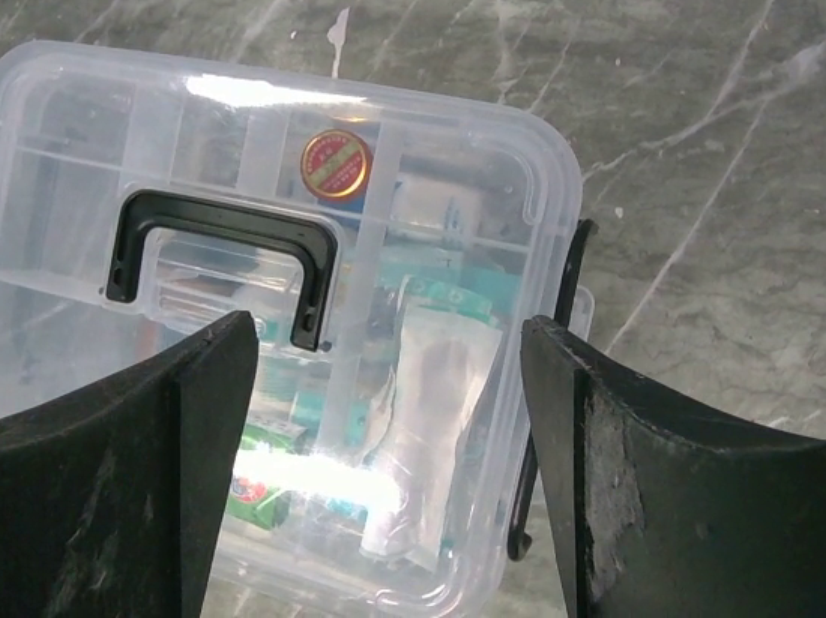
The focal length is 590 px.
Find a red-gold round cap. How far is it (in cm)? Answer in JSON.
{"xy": [335, 164], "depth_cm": 18.7}
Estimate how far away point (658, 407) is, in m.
0.084
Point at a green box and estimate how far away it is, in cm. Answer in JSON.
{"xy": [262, 498], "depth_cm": 19.6}
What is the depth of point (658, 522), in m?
0.068
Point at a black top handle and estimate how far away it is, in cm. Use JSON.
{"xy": [232, 216], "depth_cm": 19.2}
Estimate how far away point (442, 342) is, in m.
0.187
